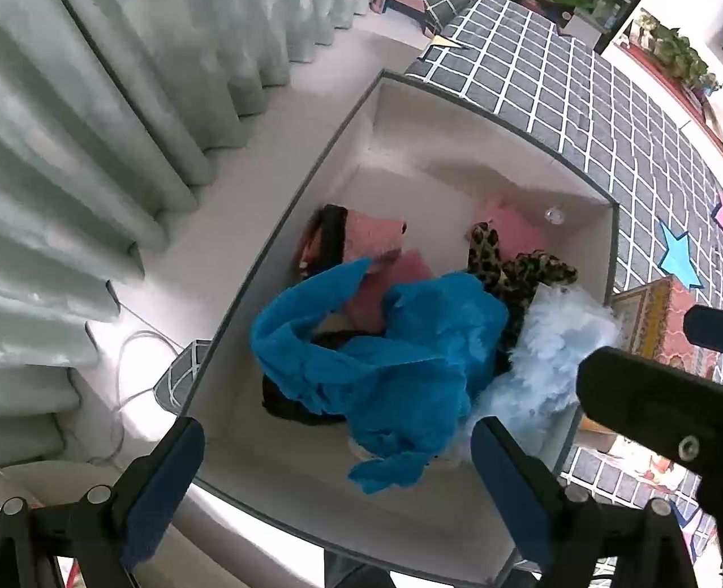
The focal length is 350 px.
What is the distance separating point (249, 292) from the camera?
16.9cm

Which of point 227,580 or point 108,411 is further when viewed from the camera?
point 108,411

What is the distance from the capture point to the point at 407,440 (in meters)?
0.17

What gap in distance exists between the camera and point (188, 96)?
2.084 feet

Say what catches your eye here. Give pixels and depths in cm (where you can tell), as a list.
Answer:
- grey grid mat (599, 109)
- blue cloth (390, 370): 17.2 cm
- pink folded cloth (508, 222): 27.5 cm
- white open box (390, 109): 24.3 cm

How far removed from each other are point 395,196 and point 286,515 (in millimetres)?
251

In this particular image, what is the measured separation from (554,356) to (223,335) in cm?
16.8

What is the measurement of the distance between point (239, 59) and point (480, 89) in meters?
0.67

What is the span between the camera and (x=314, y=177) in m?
0.19

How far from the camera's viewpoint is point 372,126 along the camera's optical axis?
26.6 centimetres

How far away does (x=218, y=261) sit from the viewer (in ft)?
2.74

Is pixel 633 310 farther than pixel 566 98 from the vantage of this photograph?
No

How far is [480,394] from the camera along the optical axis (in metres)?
0.19

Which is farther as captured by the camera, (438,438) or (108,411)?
(108,411)

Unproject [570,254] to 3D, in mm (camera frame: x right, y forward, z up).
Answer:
(181, 260, 38)

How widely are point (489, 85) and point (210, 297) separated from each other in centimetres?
75.5

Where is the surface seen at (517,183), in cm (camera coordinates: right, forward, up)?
(13.0, 25.8, 9.3)

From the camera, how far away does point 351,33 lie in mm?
1079
